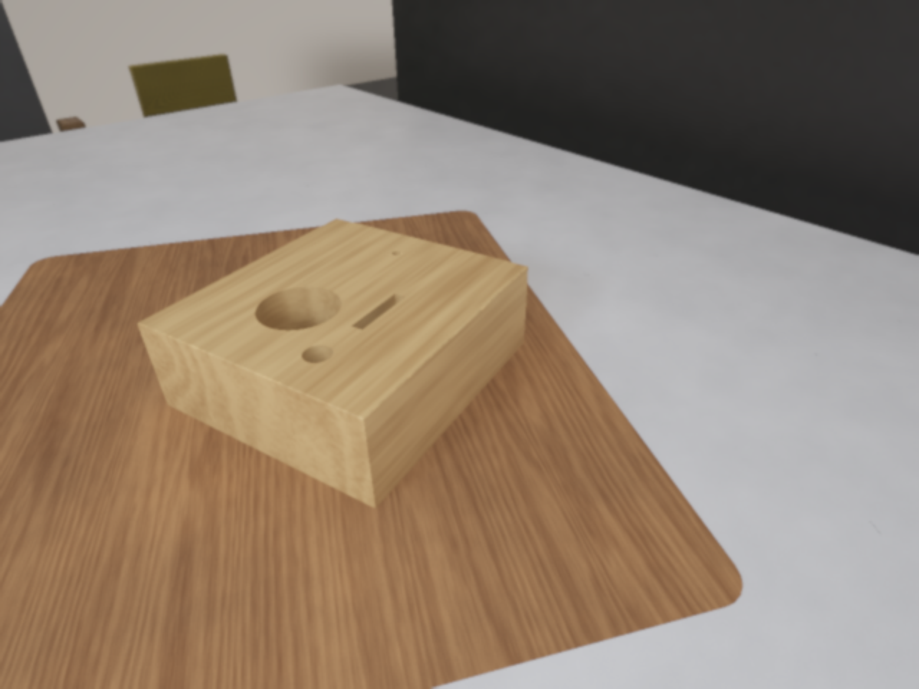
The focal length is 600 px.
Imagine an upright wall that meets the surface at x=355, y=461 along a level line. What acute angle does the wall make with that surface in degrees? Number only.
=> 0
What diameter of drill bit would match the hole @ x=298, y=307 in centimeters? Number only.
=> 4.2
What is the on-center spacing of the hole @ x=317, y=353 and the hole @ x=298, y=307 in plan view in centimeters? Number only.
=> 4.3
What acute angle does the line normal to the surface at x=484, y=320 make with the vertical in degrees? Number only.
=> 90
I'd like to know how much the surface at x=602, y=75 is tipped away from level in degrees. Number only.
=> 90
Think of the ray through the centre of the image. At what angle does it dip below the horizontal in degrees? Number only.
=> 35
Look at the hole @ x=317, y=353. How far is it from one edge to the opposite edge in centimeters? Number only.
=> 1.4
